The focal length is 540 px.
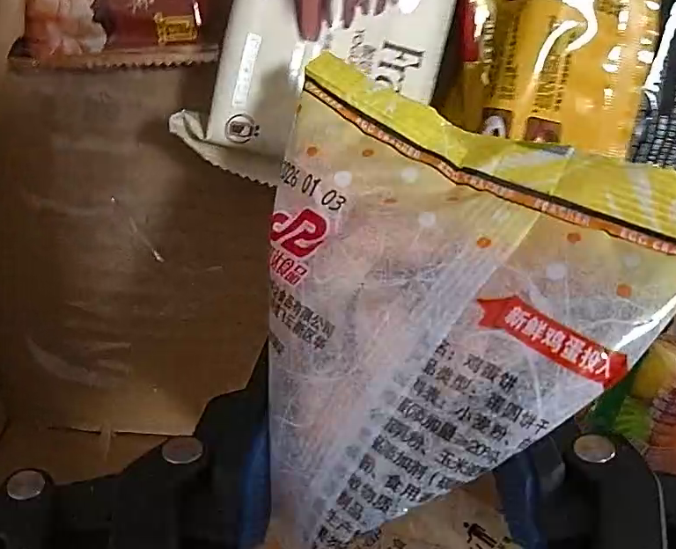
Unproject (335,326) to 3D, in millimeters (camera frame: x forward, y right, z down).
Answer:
(93, 0, 9)

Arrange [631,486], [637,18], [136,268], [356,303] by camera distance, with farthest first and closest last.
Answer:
[136,268]
[637,18]
[356,303]
[631,486]

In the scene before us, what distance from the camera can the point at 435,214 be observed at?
0.09m

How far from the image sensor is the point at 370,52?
15.5 centimetres

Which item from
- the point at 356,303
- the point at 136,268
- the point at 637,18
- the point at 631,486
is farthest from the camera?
the point at 136,268

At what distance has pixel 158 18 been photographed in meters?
0.15

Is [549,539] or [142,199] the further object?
[142,199]

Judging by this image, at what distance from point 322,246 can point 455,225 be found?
0.02 metres

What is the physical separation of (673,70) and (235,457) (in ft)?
0.60

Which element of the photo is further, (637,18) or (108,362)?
(108,362)

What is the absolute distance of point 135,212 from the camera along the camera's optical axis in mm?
180

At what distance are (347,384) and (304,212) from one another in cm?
3.2

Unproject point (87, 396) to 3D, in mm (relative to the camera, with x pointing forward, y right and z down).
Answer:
(198, -100, 51)

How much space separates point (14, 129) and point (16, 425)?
0.390 feet

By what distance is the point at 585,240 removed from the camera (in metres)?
0.08

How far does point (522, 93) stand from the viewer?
151mm

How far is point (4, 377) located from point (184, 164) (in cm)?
11.6

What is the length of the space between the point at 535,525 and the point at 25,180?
0.597 feet

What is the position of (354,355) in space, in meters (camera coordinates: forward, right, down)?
(0.090, 0.003, 0.014)

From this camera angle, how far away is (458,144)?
3.63 inches

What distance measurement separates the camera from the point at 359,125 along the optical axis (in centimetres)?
9.8

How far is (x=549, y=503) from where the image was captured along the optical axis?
73mm

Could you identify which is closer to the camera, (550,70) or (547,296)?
(547,296)
